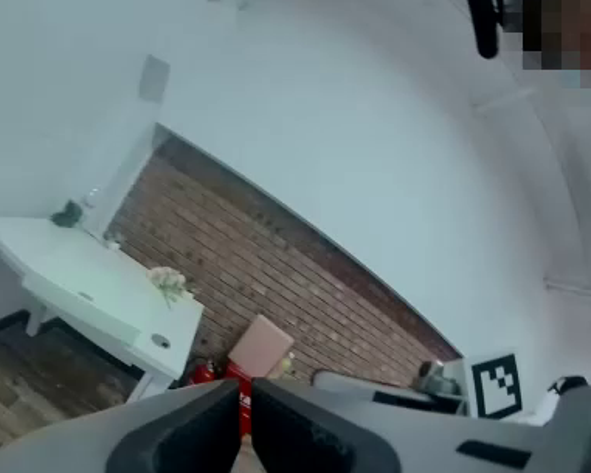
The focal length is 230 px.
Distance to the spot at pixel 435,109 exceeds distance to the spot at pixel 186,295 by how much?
approximately 0.62 metres
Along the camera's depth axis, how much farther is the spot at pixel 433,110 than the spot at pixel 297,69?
approximately 0.31 metres
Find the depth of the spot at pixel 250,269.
approximately 1.35 metres
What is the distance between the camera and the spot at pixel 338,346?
approximately 1.54 metres
